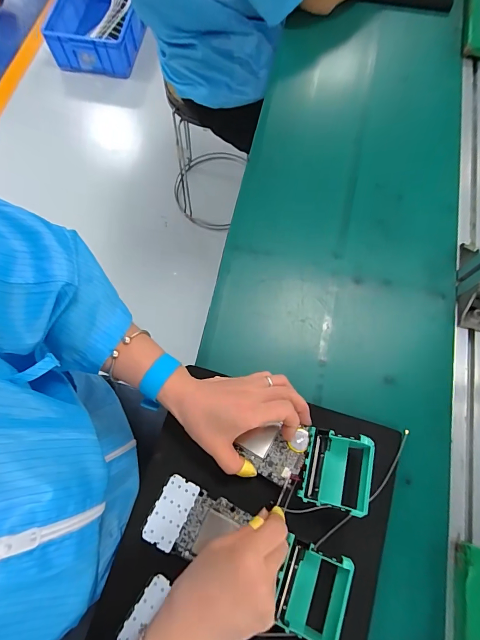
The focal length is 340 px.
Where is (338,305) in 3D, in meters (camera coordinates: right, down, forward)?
(0.124, -0.015, 0.435)

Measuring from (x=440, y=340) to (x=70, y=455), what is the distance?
0.41m

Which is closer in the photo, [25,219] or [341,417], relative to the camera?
[25,219]

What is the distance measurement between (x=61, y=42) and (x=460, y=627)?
7.028 ft

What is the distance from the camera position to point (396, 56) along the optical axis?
0.62 meters

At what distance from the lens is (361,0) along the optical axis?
26.15 inches

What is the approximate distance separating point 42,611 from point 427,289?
0.49 metres

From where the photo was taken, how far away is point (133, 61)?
5.328 ft

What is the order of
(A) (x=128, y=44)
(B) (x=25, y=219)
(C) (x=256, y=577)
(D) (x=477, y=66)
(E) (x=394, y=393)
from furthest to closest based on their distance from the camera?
1. (A) (x=128, y=44)
2. (D) (x=477, y=66)
3. (E) (x=394, y=393)
4. (B) (x=25, y=219)
5. (C) (x=256, y=577)

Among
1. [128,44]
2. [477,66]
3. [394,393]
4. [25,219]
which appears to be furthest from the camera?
[128,44]

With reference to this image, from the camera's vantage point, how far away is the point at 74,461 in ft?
0.77

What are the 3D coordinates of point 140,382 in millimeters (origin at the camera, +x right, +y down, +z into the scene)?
(-98, 64, 329)

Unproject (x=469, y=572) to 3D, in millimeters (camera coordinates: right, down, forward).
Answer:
(216, 240, 311)

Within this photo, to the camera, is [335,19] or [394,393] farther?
[335,19]

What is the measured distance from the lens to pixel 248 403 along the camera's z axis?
0.32 metres

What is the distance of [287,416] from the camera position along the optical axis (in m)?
0.32

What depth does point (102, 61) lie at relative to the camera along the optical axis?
1.60 metres

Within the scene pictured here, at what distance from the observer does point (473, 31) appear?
1.929 feet

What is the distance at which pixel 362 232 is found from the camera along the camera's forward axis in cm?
47.4

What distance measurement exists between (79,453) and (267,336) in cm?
24.6

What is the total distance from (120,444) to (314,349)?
283 mm

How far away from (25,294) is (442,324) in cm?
45.1

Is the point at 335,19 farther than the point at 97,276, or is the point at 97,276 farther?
the point at 335,19
